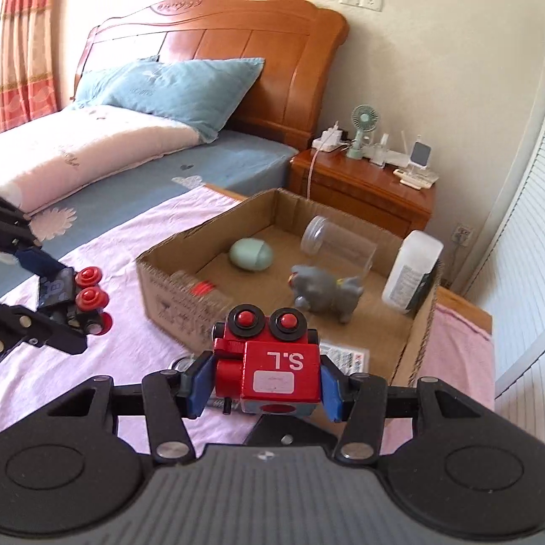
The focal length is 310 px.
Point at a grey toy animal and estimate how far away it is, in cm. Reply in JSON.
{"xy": [319, 292], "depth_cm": 29.6}
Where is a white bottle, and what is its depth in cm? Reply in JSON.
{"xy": [419, 252], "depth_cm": 31.4}
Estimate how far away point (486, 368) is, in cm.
31.6
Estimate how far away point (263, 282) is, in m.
0.358
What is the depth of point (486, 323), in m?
0.382
